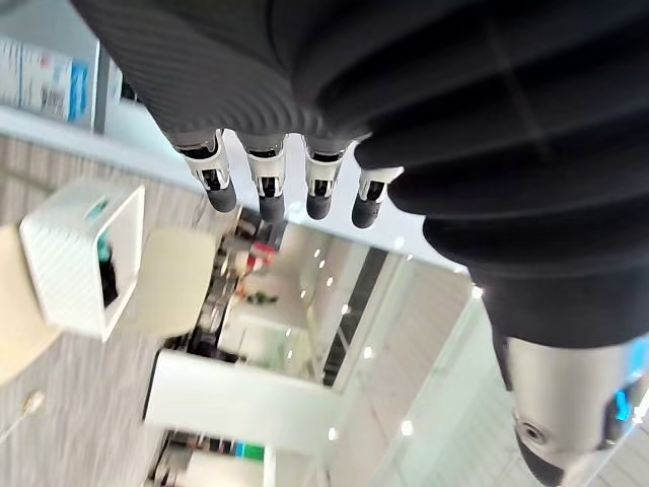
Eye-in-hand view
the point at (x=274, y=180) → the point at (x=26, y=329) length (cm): 85.3
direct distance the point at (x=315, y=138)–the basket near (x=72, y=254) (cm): 71.5
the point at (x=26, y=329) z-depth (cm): 67.3
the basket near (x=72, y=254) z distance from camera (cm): 60.3
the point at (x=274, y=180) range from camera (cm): 15.5
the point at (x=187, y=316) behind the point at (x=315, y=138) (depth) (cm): 89.7
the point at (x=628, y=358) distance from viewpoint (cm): 10.4
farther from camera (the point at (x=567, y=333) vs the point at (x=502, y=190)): point at (x=567, y=333)
